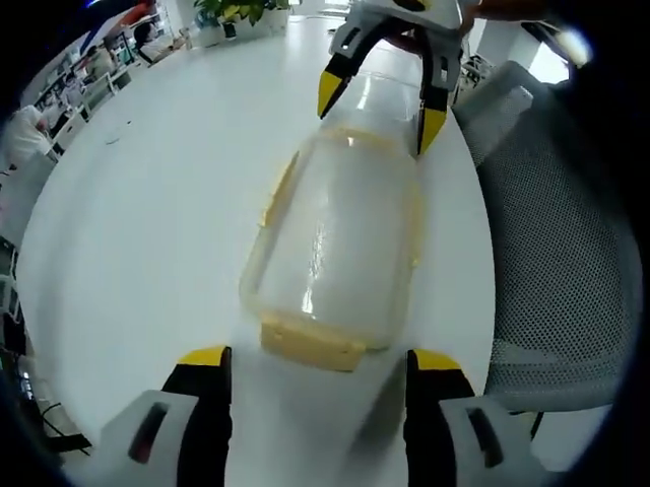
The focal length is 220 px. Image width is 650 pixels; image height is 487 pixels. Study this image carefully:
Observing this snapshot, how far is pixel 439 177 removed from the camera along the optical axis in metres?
0.19

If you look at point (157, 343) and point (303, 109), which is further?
point (303, 109)

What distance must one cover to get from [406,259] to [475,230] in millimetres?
88

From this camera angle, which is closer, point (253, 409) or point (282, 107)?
point (253, 409)

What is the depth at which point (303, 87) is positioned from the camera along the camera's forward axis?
0.24m

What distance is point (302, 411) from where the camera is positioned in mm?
110

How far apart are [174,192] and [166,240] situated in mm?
53

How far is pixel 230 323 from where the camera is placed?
13.0 centimetres

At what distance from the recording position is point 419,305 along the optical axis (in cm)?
13.9

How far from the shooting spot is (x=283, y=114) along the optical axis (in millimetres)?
213

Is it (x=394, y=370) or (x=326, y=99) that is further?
(x=326, y=99)

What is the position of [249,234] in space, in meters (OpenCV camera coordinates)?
(-0.053, -0.012, 0.154)

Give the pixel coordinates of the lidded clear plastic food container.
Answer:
(334, 248)

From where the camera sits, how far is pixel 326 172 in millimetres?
178

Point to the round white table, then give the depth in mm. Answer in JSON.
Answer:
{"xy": [151, 204], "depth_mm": 163}

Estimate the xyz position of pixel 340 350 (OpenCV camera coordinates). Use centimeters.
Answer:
(1.2, 5.9, 11.8)

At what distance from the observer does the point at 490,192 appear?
0.21m

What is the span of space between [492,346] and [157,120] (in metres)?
0.52

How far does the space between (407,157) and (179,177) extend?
0.23 meters
